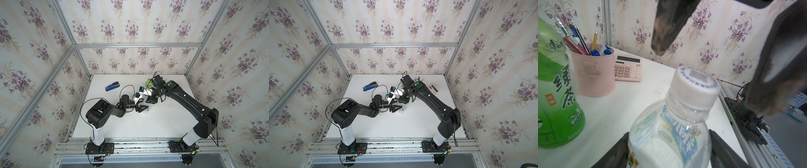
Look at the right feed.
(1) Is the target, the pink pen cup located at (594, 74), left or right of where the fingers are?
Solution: Left.
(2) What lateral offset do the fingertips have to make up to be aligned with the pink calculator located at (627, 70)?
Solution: 7.1 inches left.
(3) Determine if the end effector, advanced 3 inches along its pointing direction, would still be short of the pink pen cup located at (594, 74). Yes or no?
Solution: Yes.
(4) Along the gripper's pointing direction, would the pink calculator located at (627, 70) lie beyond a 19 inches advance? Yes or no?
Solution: No.
